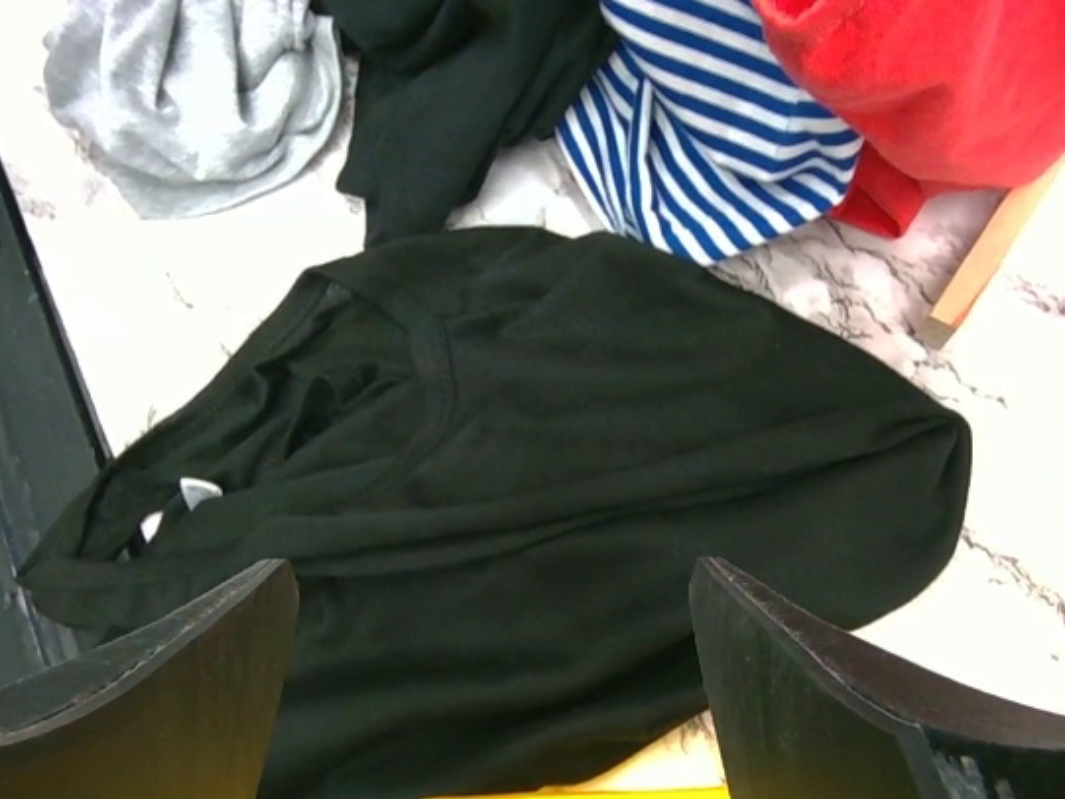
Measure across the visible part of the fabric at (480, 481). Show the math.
Physical size ≈ 24.3 cm
Edge pixels: (348, 259), (639, 746)
Size in the image = √((639 - 348)² + (746 - 259)²) = 567 px
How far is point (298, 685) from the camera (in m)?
0.311
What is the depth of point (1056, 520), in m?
0.283
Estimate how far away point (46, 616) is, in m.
0.356
